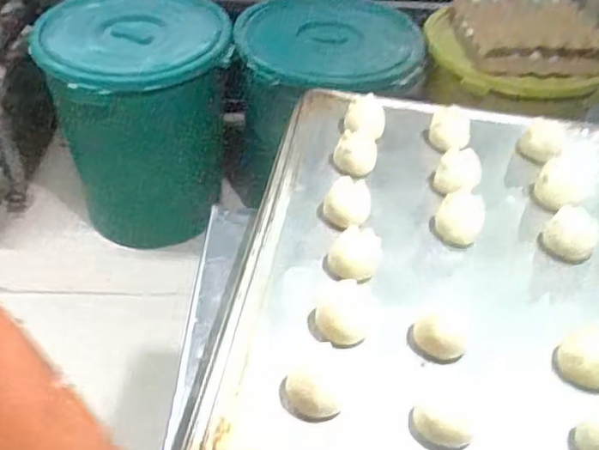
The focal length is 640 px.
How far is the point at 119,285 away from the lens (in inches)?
60.11

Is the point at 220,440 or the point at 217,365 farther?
the point at 217,365

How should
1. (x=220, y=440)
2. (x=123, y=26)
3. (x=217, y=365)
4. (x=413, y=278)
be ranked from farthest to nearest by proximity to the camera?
1. (x=123, y=26)
2. (x=413, y=278)
3. (x=217, y=365)
4. (x=220, y=440)

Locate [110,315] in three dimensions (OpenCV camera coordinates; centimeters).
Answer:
(-44.5, 21.3, 150.3)

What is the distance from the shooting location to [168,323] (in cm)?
147.2

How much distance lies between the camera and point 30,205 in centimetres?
170.3

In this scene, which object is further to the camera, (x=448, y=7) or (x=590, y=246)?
(x=448, y=7)

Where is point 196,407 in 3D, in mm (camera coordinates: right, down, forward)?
(-70, 123, 432)

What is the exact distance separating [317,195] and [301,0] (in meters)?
1.052

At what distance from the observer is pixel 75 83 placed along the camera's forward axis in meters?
1.321

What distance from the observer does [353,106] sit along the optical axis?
2.076ft

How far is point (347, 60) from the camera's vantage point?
1.430 m

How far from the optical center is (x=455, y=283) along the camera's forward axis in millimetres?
515

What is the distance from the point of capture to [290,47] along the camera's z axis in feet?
4.665

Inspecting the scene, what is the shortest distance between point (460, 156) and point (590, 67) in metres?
0.909

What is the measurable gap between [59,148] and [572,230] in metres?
1.521

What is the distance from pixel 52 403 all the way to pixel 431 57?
1.283 metres

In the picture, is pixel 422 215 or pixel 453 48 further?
pixel 453 48

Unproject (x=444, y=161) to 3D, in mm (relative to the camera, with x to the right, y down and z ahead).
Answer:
(133, -58, 586)

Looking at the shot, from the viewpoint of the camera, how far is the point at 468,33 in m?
1.404

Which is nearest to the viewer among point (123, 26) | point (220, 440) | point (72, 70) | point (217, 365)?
point (220, 440)

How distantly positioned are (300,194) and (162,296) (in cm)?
99.0

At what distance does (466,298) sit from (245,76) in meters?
1.020
